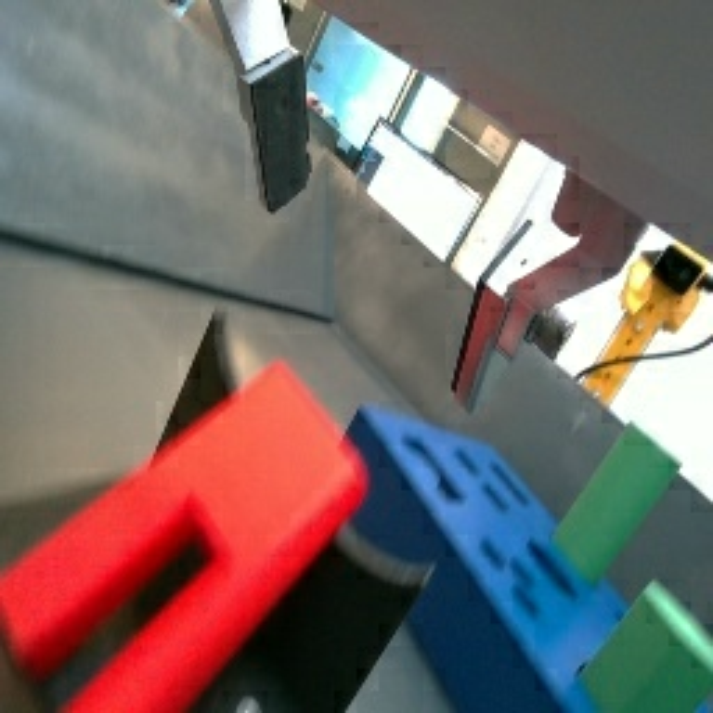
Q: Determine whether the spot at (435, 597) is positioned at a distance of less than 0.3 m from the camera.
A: yes
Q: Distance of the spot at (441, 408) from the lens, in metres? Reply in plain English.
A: Around 0.569 m.
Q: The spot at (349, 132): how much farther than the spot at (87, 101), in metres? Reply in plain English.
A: 3.720 m behind.
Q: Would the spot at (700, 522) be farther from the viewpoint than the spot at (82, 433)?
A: yes
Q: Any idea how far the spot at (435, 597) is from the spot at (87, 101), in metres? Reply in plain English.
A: Roughly 0.361 m.
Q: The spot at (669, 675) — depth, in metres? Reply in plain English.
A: 0.198 m, roughly.
